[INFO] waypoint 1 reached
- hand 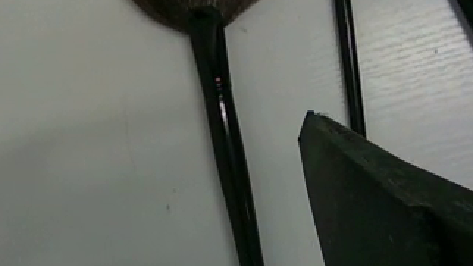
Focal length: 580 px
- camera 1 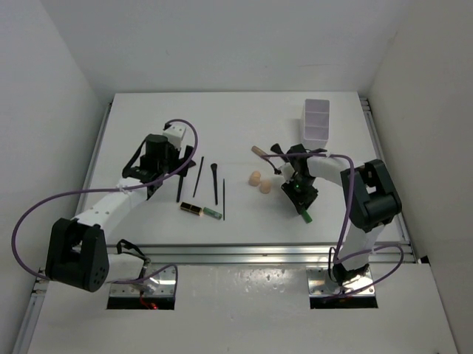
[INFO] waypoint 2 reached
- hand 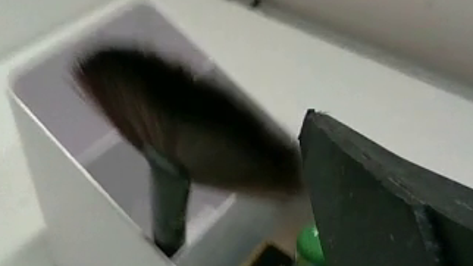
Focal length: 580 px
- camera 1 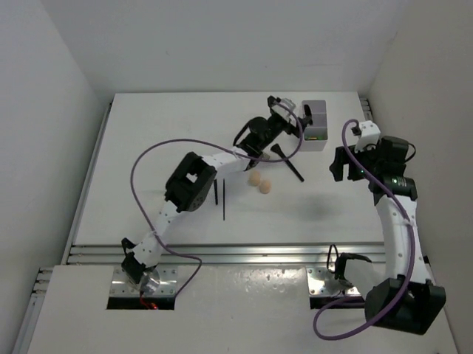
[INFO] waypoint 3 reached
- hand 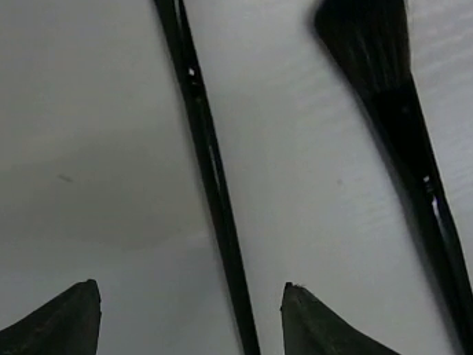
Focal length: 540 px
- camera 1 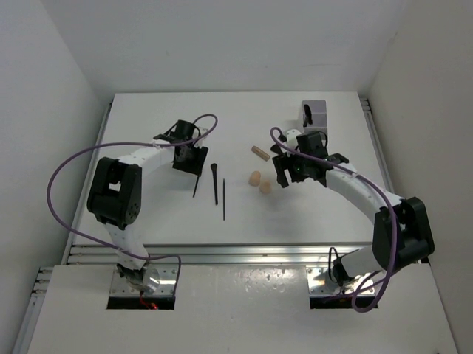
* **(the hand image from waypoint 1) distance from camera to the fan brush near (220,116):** 268 mm
